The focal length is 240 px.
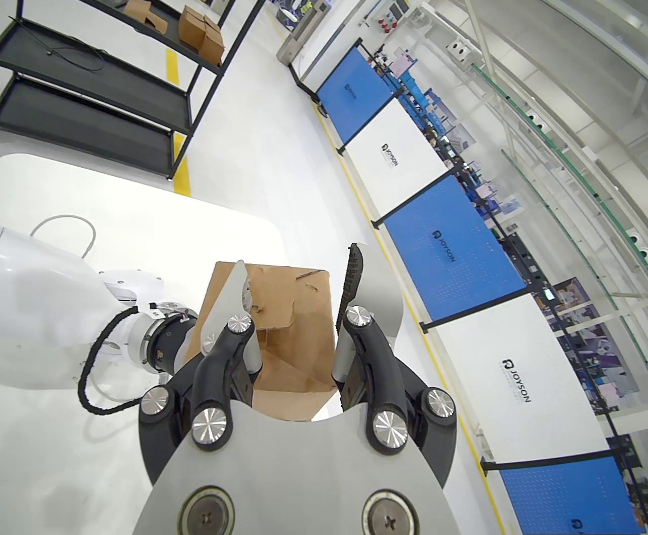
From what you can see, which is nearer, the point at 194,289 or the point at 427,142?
the point at 194,289

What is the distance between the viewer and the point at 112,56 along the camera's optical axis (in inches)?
38.48

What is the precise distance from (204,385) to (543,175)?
17.555ft

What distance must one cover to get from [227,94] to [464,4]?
435.8 centimetres

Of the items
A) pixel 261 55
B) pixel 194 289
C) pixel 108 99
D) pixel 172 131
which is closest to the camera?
pixel 194 289

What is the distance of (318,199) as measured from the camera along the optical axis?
91.08 inches

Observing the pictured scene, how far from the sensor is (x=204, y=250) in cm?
53.8

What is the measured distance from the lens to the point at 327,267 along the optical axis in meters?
1.89

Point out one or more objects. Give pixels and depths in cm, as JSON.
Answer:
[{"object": "blue panel", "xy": [456, 268], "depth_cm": 244.2}]

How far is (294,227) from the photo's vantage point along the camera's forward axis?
1.85 meters

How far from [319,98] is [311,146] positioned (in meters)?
1.47

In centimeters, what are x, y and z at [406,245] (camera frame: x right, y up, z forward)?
(111.3, 15.6, 281.4)

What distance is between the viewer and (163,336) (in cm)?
25.0

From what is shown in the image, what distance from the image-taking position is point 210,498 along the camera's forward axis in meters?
0.05

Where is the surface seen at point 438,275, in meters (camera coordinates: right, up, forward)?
(1.365, -0.177, 2.555)

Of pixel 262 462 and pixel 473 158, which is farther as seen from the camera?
pixel 473 158

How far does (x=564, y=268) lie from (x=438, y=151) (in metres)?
2.81

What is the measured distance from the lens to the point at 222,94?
2078 millimetres
